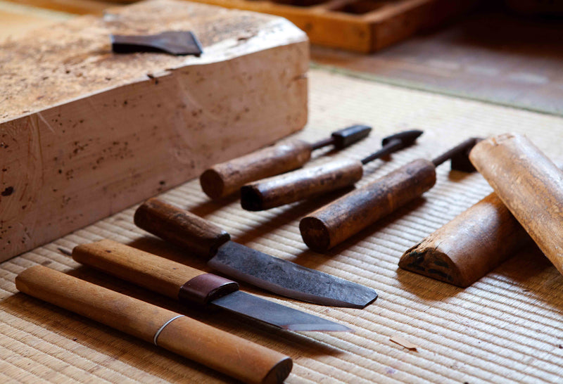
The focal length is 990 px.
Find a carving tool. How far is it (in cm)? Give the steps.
Location: (193, 286)
Opposite edges: (74, 248), (349, 330)
Size in pixels = sqrt((349 - 74)**2 + (330 - 248)**2) = 287 px
True size ~ 22.3 cm
Depth = focal length * true size / size in pixels = 990 * 22.3 / 287 = 76.9 cm
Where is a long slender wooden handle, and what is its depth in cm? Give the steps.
Location: (157, 326)
Opposite edges: (17, 276), (288, 373)
Size in pixels = sqrt((288 - 17)**2 + (373 - 276)**2) = 288 px
True size ~ 21.1 cm
Depth = focal length * true size / size in pixels = 990 * 21.1 / 288 = 72.5 cm
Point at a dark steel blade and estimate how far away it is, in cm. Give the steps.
Location: (289, 278)
Opposite edges: (214, 257), (371, 302)
Size in pixels = sqrt((371 - 214)**2 + (302 - 257)**2) = 163 px
True size ~ 13.1 cm
Depth = focal length * true size / size in pixels = 990 * 13.1 / 163 = 79.6 cm
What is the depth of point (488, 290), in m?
0.796
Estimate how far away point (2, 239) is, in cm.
85.8
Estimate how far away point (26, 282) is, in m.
0.800
